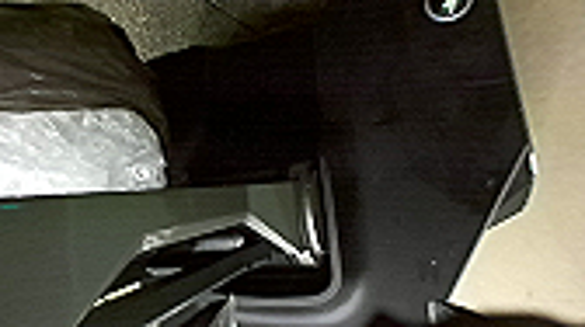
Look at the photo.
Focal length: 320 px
* **measured depth of the trash bag at (71, 147) (cm):** 27.7
* **pixel (294, 206) depth (from camera) (cm):** 35.3
* **pixel (158, 311) to the trash bag at (71, 147) straight line (cm):** 17.8
